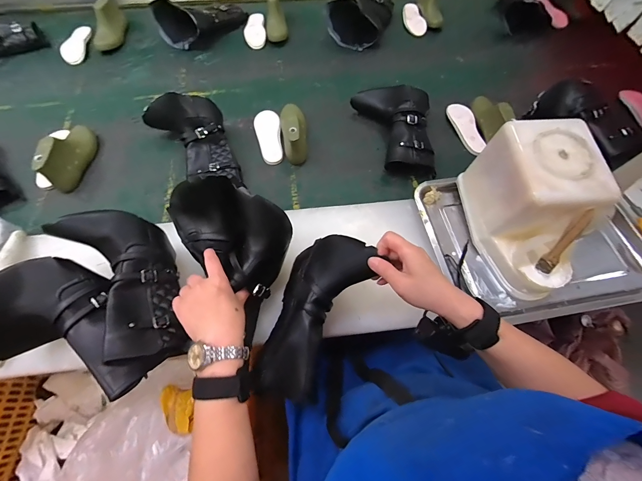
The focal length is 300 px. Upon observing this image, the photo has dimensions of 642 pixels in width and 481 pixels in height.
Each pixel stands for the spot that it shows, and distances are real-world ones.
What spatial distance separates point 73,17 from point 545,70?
60.74 inches

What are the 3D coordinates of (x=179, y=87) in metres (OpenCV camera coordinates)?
(-0.383, -0.416, 0.812)

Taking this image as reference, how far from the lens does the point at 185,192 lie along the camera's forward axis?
0.455 metres

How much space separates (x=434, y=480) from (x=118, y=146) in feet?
2.845

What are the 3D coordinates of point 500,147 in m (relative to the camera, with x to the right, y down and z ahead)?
(0.281, -0.145, 0.469)

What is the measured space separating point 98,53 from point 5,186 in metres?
0.505

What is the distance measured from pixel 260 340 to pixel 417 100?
25.07 inches

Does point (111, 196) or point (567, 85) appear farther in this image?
point (567, 85)

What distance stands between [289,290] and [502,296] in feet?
1.198

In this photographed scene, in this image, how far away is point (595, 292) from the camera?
0.524m

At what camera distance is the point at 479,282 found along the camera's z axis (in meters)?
0.526

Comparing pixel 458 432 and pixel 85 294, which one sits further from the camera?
pixel 85 294

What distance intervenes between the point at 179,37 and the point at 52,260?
0.775m

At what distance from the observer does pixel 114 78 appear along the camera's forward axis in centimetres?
84.3

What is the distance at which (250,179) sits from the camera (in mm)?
677

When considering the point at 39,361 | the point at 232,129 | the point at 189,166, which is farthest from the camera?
the point at 232,129

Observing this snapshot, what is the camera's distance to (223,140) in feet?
2.213

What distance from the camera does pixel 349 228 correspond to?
0.563 meters

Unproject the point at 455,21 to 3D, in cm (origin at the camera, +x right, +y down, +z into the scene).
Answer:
(42.4, -69.0, 94.3)

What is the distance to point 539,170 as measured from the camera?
42.4 cm

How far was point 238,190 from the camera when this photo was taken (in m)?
0.412

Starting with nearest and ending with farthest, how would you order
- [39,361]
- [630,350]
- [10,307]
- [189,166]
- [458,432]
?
1. [458,432]
2. [10,307]
3. [39,361]
4. [189,166]
5. [630,350]

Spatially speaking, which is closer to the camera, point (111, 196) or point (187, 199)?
point (187, 199)
